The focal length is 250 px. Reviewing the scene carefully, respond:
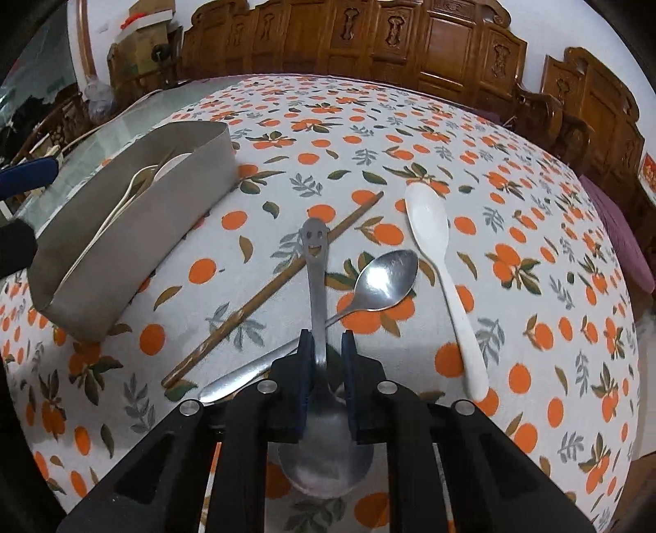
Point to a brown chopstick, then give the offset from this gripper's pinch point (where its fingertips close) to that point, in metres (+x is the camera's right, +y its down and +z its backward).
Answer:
(270, 287), offset (-0.034, -0.030, -0.017)

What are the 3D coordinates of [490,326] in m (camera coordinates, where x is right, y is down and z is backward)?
(0.104, 0.032, -0.134)

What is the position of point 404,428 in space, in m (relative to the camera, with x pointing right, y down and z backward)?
(0.022, 0.042, -0.059)

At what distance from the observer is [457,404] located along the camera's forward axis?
0.217 ft

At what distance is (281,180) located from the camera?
210mm

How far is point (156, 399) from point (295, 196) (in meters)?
0.18

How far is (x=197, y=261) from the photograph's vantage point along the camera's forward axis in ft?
0.52

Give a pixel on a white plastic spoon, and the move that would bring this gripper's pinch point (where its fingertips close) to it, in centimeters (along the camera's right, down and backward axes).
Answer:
(431, 229), offset (7.3, -7.0, -3.8)

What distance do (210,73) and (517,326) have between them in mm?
1910

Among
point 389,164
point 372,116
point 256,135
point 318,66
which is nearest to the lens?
point 389,164

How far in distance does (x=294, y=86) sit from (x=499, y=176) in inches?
17.26

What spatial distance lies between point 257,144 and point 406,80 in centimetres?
100.8

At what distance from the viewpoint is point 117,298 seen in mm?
127

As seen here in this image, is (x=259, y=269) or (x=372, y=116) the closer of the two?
(x=259, y=269)

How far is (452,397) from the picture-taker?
111 mm

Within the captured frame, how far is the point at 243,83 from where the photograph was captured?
473mm

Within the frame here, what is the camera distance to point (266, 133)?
271 millimetres

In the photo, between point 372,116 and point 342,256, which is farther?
point 372,116

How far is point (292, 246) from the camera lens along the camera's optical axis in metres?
0.17
